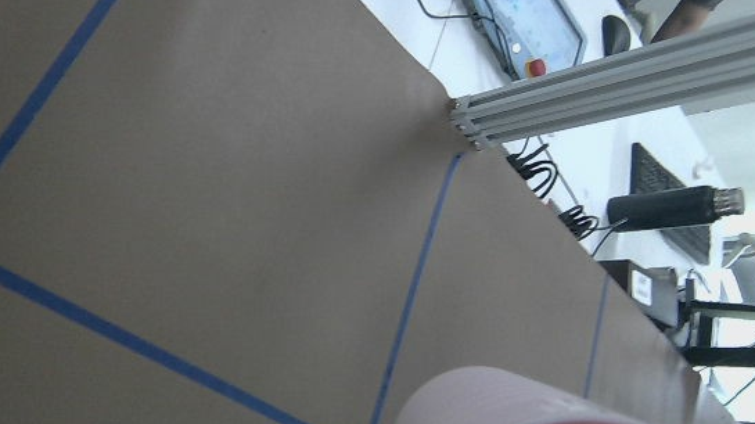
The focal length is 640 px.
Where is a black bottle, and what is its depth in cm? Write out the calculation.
Pixel: (683, 207)
Endpoints: (673, 189), (677, 226)
Span in pixels = √((677 - 673)² + (226 - 189)²) = 37 px
Real span ≈ 6.8 cm
Distance = focal length · real span / span in pixels = 640 · 6.8 / 37 = 117.6 cm
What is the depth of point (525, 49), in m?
1.036
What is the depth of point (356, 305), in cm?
61.1
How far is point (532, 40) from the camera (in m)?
1.062
